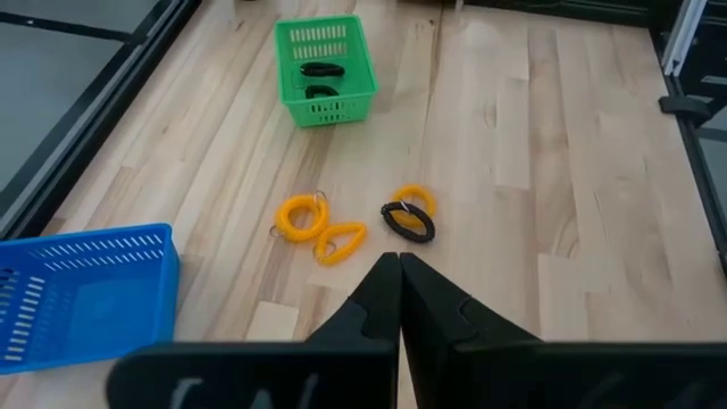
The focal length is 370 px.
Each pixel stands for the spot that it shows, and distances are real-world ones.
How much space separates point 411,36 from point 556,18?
0.820 ft

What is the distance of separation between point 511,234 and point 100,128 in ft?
1.651

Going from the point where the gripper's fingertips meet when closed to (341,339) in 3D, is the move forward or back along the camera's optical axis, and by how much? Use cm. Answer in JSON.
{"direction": "back", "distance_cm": 5.0}

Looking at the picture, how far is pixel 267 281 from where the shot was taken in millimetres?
371

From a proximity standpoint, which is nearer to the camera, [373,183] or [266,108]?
[373,183]

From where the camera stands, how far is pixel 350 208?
1.362 ft

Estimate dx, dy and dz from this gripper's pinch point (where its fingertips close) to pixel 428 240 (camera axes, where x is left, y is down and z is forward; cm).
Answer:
(-5.5, 1.5, 27.8)

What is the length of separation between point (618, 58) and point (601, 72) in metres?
0.050

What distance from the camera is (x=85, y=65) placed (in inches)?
67.37

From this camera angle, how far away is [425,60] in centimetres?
54.2

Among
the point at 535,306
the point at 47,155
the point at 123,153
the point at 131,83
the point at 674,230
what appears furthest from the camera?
the point at 47,155

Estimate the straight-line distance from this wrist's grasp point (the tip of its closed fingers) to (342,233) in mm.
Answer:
290

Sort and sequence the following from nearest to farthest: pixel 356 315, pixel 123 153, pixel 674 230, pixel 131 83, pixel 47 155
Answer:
pixel 356 315
pixel 674 230
pixel 123 153
pixel 131 83
pixel 47 155

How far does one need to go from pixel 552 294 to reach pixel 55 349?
0.477 metres

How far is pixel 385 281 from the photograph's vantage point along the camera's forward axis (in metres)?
0.084

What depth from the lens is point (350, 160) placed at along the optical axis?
448 mm

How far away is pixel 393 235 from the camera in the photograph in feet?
1.309

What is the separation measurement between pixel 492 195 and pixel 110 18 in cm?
228.3

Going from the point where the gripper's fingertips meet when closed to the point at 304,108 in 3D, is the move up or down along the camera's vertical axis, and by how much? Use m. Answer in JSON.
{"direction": "up", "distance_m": 0.136}

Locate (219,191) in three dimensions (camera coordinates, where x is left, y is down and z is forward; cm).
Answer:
(16.9, -1.9, 42.2)

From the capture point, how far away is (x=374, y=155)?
453 millimetres

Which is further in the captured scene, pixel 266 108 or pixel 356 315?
pixel 266 108

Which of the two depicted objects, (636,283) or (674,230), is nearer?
(636,283)

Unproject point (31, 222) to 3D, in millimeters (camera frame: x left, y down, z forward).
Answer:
(348, 15, 378)

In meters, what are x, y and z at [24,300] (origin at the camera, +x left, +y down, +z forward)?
(0.316, 0.086, 0.337)

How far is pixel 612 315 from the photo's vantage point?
362 millimetres

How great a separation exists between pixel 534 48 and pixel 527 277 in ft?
1.244
